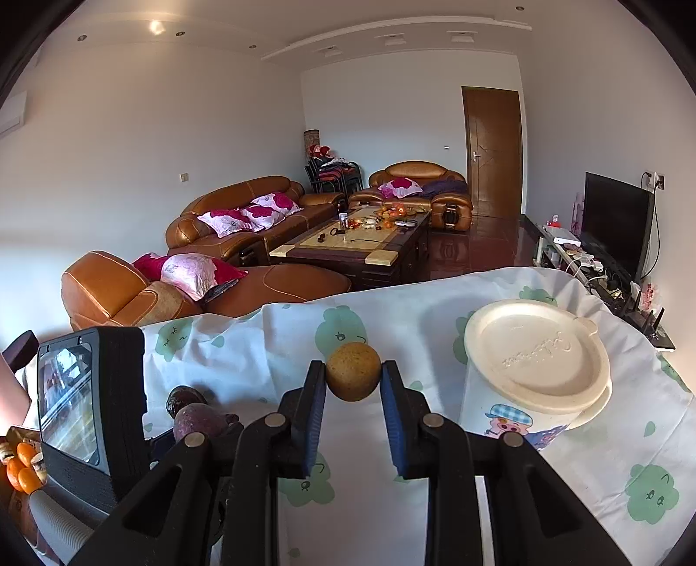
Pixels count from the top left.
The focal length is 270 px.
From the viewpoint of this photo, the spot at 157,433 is 0.18 meters away.
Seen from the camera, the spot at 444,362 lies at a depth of 0.21 meters.
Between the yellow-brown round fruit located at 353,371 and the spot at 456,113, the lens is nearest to the yellow-brown round fruit located at 353,371.
